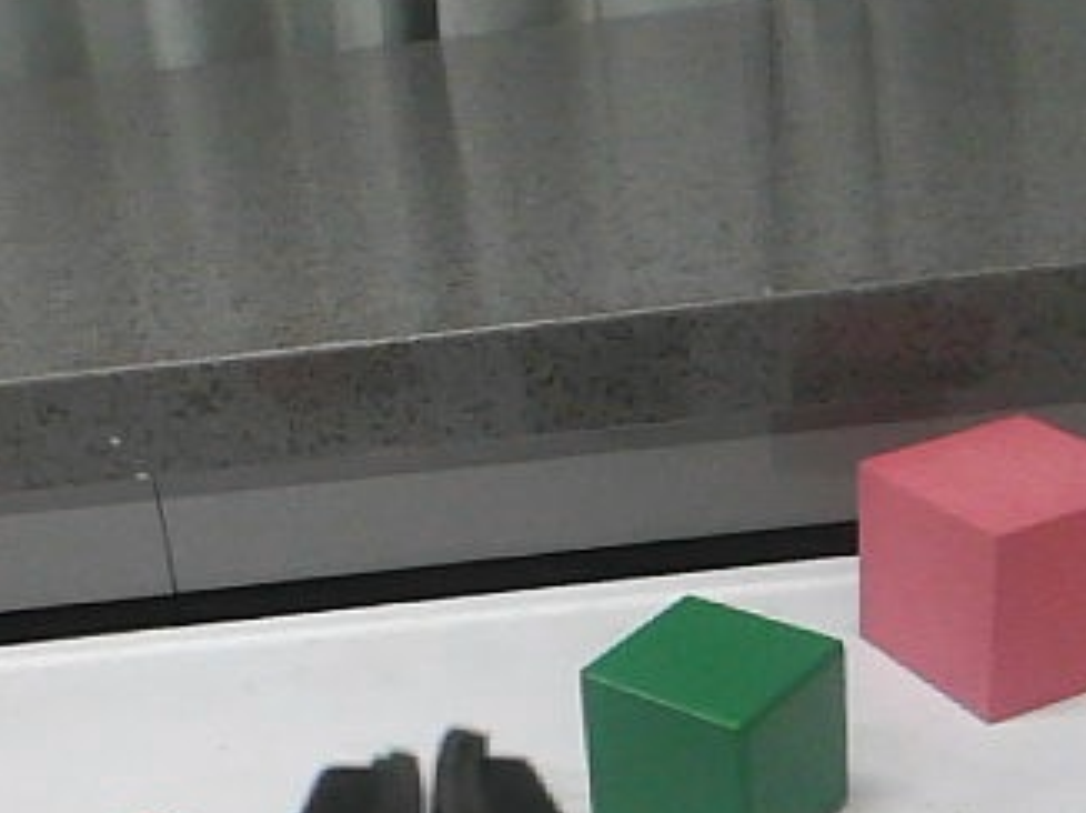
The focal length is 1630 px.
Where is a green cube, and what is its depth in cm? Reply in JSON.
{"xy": [711, 711], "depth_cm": 39.1}
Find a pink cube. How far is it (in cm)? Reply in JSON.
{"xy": [1007, 538], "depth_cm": 43.5}
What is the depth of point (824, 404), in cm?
53.3
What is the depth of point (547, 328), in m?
0.518
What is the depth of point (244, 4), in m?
1.134
